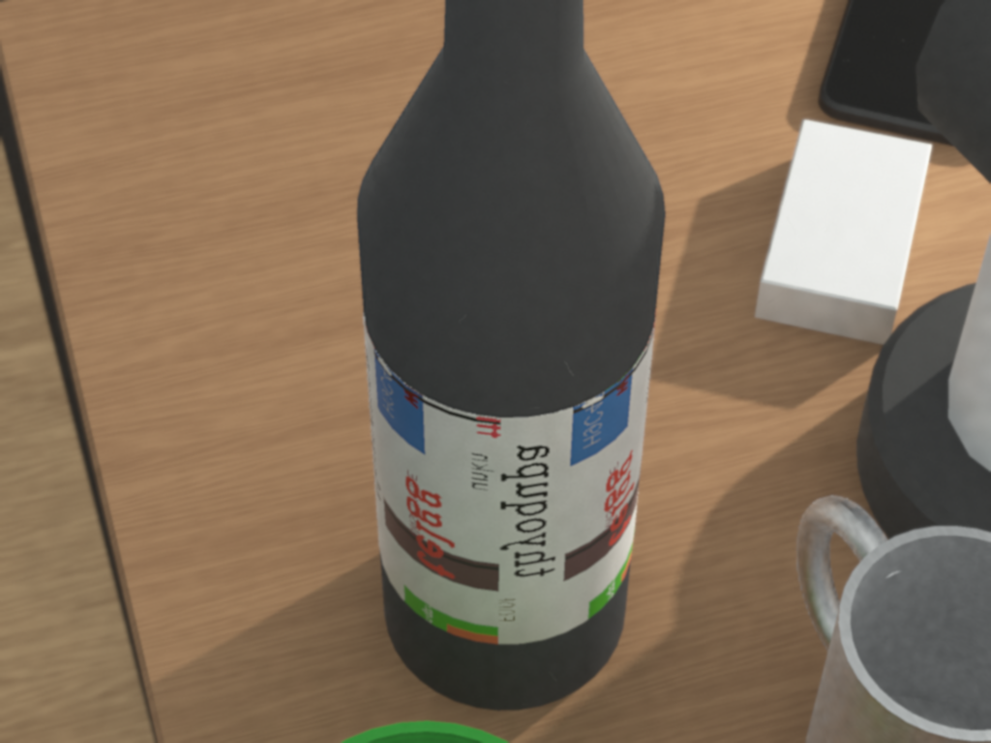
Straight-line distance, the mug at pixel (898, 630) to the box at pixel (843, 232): 0.174 meters.
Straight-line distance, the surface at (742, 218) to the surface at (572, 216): 0.290 meters.
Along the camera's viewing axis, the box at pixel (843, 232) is 0.744 meters out.
